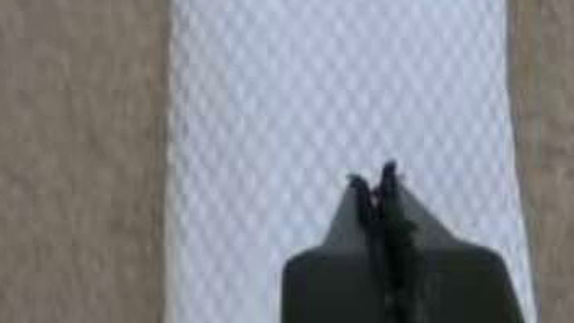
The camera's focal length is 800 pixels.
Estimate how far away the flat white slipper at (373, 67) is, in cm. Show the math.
Actual size ≈ 9.2 cm
Edges: (168, 63), (506, 70)
Size in pixels = √((506 − 168)² + (70 − 63)²) = 338 px
Depth = focal length × actual size ÷ size in pixels = 800 × 9.2 ÷ 338 = 21.8 cm
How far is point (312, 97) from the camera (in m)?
0.206
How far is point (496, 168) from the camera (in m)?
0.213
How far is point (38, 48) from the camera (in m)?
0.202
